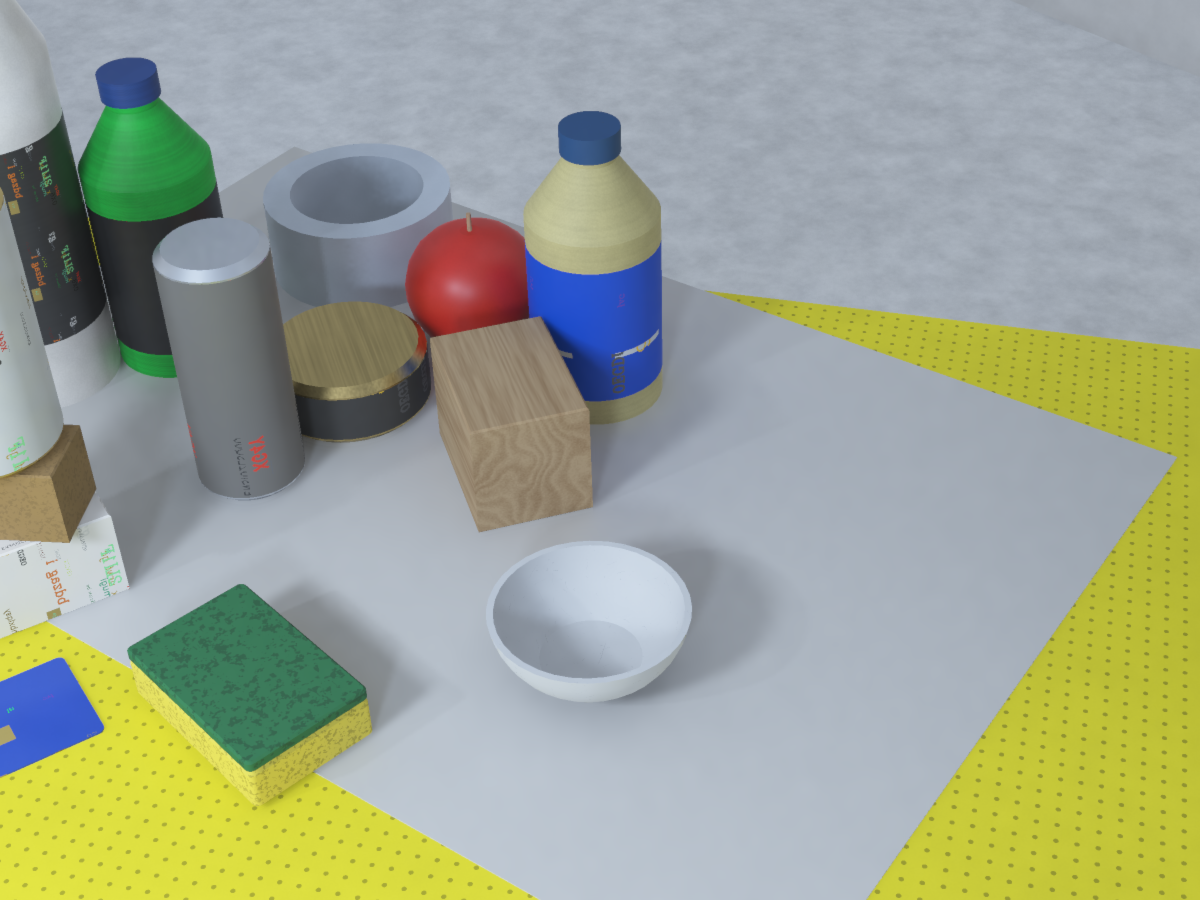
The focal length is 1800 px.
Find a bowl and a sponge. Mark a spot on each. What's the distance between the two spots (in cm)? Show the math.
Bowl: at (589, 619), depth: about 80.5 cm
Sponge: at (250, 692), depth: about 74.3 cm
Difference across the image: about 14.2 cm
Depth difference = 80.5 - 74.3 = 6.2 cm
Distance = sqrt(difference across the image^2 + depth difference^2) = sqrt(14.2^2 + 6.2^2) = 15.5 cm
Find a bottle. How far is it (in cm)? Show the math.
Position in the image: (598, 269)
Edges: (588, 111), (599, 424)
Size in the image = sqrt((599 - 588)^2 + (424 - 111)^2) = 313 px
Real size: about 16.1 cm
Depth = focal length * real size / size in the image = 1800 * 16.1 / 313 = 92.6 cm
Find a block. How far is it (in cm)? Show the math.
Position in the image: (512, 423)
Edges: (495, 325), (533, 519)
Size in the image = sqrt((533 - 495)^2 + (519 - 325)^2) = 198 px
Real size: about 9.9 cm
Depth = focal length * real size / size in the image = 1800 * 9.9 / 198 = 90.0 cm
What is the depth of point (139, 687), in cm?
77.5
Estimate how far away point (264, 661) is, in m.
0.757
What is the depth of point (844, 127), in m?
3.058
